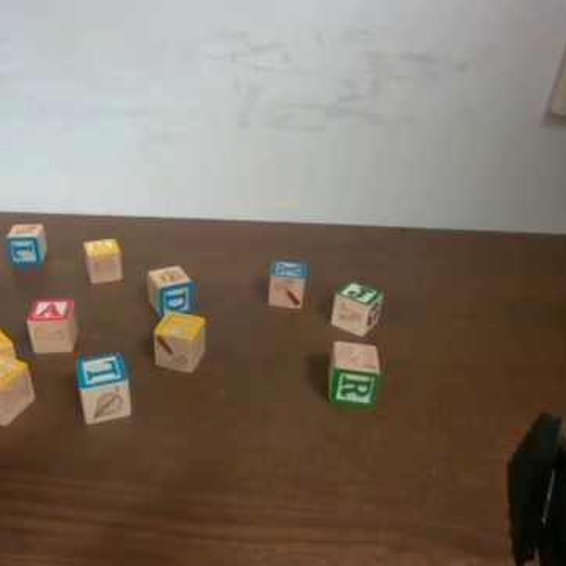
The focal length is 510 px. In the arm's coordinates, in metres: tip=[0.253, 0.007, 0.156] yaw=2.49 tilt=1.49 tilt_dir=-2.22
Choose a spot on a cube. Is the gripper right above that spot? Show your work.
Cube: pixel (49, 323)
Spot straight below the gripper: below the image
Gap right in the image: about -0.129 m
Gap up in the image: about 0.252 m
Image right, in the arm's axes = (cos(yaw), sin(yaw)) = (cos(2.49), sin(2.49)) = (-0.795, 0.606)
Image up, in the arm's axes = (-sin(yaw), cos(yaw)) = (-0.606, -0.795)
Move = gap right * image right + gap up * image up = -0.129 * (-0.795, 0.606) + 0.252 * (-0.606, -0.795) = (-0.050, -0.279) m
Goal = tip + move = (0.253, 0.007) + (-0.050, -0.279) = (0.203, -0.272) m
Distance to move = sqrt((-0.050)^2 + (-0.279)^2) = 0.283 m
Lined up (within 0.02 m)? 0.283 >= 0.02, so no
